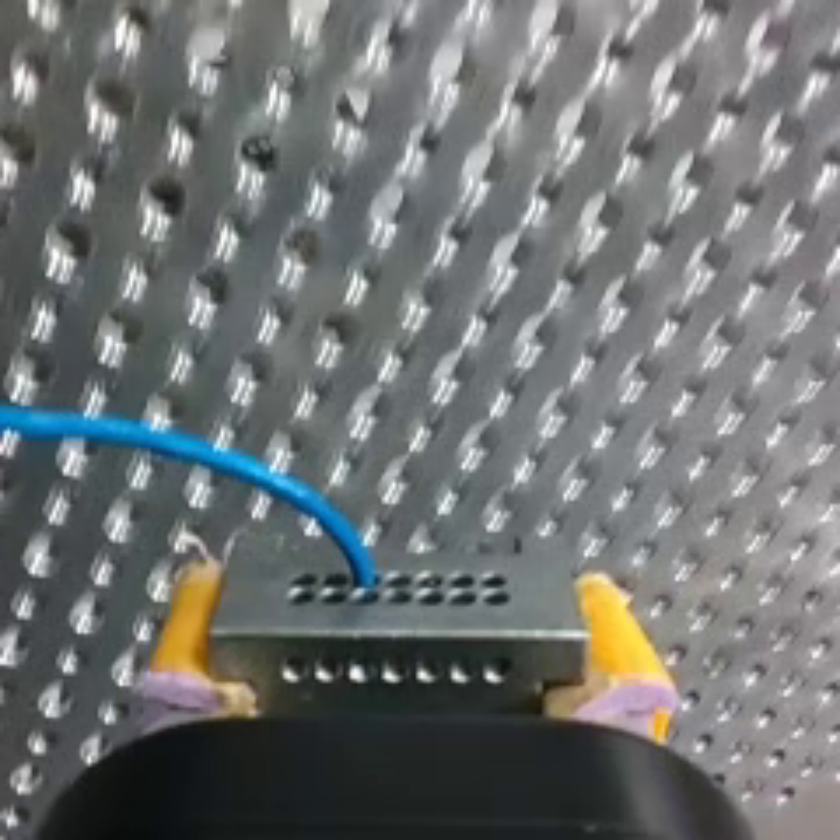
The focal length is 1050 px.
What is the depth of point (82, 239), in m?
0.205
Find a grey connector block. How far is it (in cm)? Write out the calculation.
Pixel: (393, 631)
Edge pixels: (212, 624), (586, 637)
Size in the image = √((586 - 212)² + (637 - 624)²) = 374 px
Physical size ≈ 4.0 cm
Depth = focal length × physical size / size in the image = 1050 × 4.0 / 374 = 11.2 cm
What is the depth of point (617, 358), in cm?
24.0
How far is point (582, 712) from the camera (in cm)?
11.2
